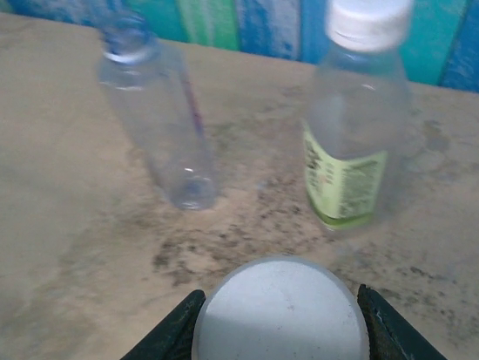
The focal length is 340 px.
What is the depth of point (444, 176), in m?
0.344
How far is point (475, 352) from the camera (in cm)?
25.1
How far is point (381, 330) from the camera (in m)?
0.072
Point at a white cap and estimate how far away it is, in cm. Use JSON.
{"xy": [368, 15], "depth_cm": 15.5}
